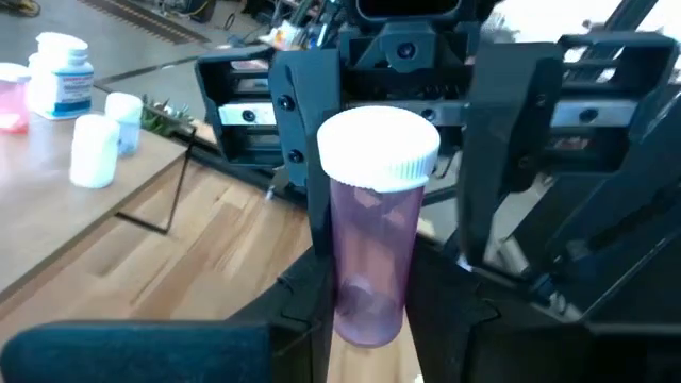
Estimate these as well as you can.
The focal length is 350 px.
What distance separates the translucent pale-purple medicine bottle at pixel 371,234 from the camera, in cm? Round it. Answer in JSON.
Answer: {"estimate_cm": 8}
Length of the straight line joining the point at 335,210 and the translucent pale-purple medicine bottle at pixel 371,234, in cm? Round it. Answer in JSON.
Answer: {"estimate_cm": 1}
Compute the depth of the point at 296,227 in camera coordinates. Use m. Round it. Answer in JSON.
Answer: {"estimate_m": 0.67}
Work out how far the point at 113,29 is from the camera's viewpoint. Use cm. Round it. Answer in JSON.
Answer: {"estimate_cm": 365}
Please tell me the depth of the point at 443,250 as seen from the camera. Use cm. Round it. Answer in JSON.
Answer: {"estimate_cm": 77}
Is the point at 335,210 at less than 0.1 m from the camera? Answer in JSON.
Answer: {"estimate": true}
